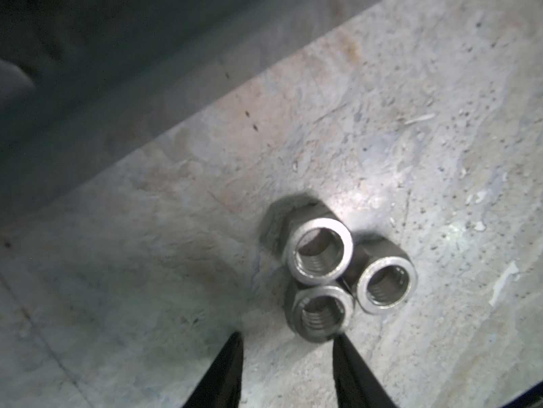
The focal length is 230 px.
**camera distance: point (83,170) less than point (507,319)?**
Yep.

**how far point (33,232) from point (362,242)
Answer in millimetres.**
~112 mm.

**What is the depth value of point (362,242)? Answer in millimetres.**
~89 mm.

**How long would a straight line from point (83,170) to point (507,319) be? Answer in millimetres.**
~192 mm.

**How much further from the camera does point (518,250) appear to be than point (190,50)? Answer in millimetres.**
~30 mm.

